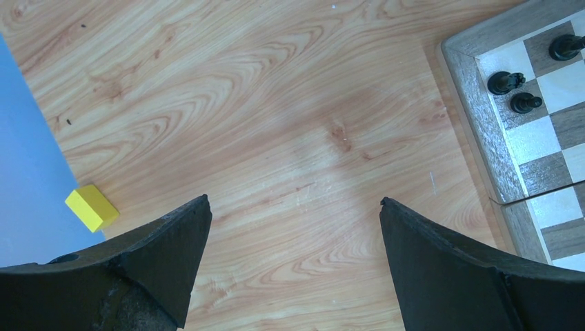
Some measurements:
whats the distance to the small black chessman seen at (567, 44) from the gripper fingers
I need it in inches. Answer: 8.9 inches
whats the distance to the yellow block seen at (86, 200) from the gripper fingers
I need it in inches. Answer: 12.2 inches
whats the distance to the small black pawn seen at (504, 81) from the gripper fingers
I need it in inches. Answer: 7.2 inches
